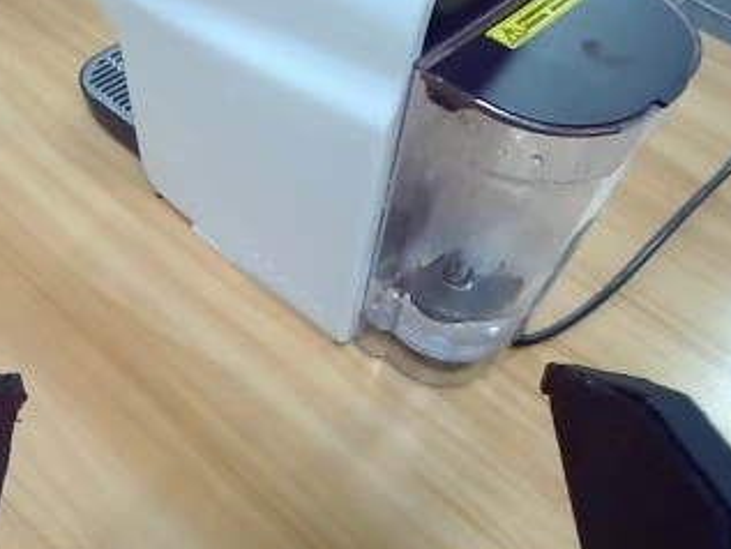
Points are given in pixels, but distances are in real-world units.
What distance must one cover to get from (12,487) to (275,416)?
134 millimetres

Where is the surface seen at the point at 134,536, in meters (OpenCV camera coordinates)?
(-0.106, 0.120, 0.293)

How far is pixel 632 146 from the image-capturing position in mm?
265

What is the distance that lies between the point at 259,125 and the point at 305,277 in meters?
0.08

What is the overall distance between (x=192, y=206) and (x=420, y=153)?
180mm

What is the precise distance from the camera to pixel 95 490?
30.5 cm

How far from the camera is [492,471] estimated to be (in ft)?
1.12

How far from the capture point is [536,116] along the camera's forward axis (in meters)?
0.24

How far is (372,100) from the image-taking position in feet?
0.89

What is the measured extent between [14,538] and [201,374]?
0.12 meters

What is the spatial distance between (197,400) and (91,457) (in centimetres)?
6.1

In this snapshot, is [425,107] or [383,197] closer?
[425,107]

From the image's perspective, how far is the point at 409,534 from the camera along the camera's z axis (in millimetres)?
314

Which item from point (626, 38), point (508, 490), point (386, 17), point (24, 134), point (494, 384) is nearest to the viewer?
point (386, 17)

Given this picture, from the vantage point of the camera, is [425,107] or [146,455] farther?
[146,455]

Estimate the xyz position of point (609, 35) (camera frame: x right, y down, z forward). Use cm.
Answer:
(8.5, -8.2, 27.6)

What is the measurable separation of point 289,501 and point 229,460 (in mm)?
37

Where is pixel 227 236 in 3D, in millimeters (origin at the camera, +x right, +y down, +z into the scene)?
(-79, -22, 395)

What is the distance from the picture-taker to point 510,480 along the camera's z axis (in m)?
0.34

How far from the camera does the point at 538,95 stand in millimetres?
251

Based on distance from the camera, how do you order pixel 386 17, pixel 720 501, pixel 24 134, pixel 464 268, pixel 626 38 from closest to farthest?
pixel 720 501 < pixel 386 17 < pixel 626 38 < pixel 464 268 < pixel 24 134

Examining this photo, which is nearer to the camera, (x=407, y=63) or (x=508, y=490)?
(x=407, y=63)

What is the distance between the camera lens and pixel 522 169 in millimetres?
258
